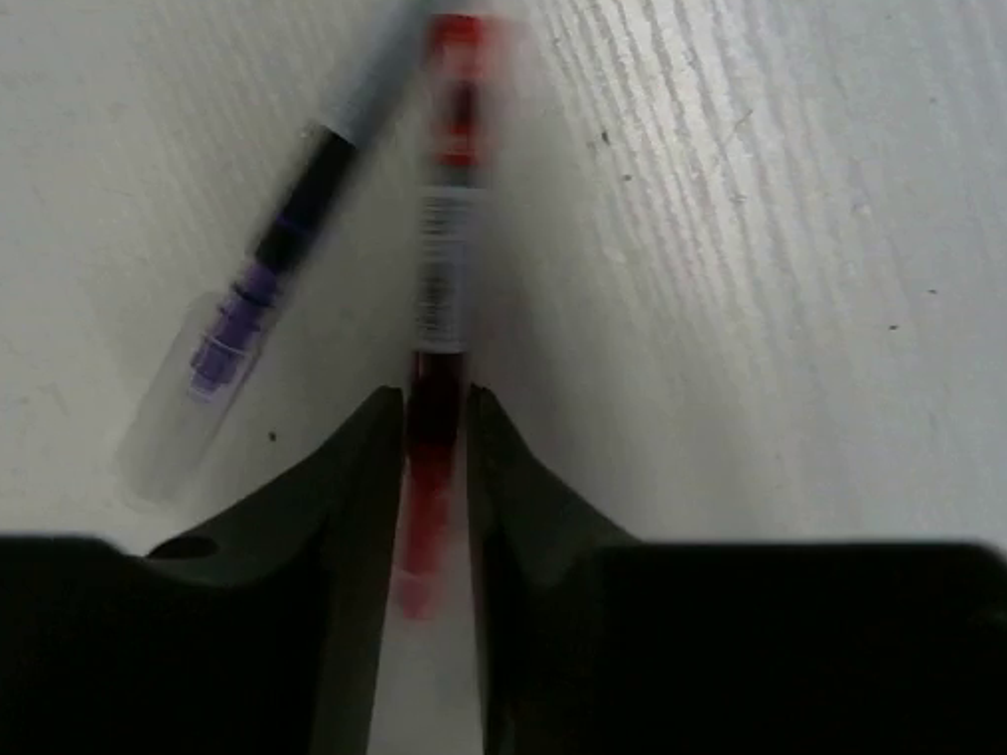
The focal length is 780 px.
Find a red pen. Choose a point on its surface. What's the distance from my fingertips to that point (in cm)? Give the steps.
Where the fingertips would meet: pixel (434, 406), depth: about 14.9 cm
Red pen: pixel (459, 38), depth: about 13.7 cm
Ahead = object depth - fingertip depth = 13.7 - 14.9 = -1.2 cm
Right of the fingertips: about 0.5 cm
Down from the fingertips: about -6.6 cm
Straight-line distance = sqrt(ahead^2 + right^2 + down^2) = sqrt((-1.2)^2 + 0.5^2 + (-6.6)^2) = 6.7 cm
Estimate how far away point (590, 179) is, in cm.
14.0
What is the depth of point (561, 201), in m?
0.141
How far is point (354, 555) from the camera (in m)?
0.086
